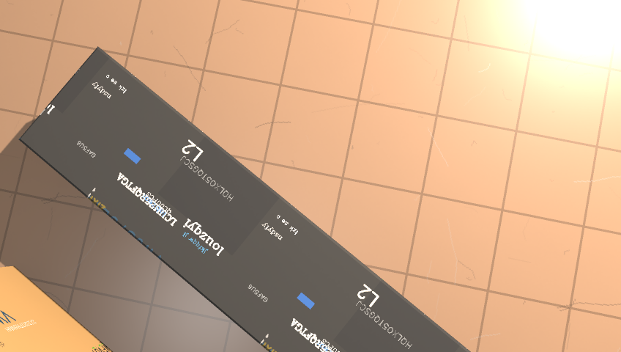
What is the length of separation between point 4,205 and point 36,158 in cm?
2.4

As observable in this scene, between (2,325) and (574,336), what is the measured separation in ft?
0.69

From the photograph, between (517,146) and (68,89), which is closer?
(68,89)

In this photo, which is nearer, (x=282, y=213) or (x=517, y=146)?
(x=282, y=213)

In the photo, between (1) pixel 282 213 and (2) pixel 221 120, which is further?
(2) pixel 221 120

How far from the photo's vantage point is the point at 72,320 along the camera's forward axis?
0.25 metres

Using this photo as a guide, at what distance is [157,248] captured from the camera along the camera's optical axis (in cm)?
22.0

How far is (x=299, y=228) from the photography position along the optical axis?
219 mm

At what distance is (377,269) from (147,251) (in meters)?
0.09

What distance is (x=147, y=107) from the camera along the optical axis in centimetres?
22.5

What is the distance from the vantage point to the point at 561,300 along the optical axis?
250 millimetres

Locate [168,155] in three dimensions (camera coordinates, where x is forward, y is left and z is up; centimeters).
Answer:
(22.3, 5.1, 0.7)

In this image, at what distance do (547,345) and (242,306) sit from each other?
12.4cm

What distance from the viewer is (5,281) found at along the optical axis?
0.782 ft

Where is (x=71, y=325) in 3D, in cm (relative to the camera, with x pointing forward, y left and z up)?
(24.6, 9.4, -5.9)

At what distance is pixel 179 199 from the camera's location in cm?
22.1

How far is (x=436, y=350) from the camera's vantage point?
21.4 centimetres

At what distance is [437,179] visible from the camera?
25.6cm

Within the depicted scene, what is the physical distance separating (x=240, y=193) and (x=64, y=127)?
0.07 m

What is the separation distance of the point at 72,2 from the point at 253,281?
146 mm

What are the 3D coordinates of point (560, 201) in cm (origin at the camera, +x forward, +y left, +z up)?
(25.4, -10.2, -1.0)
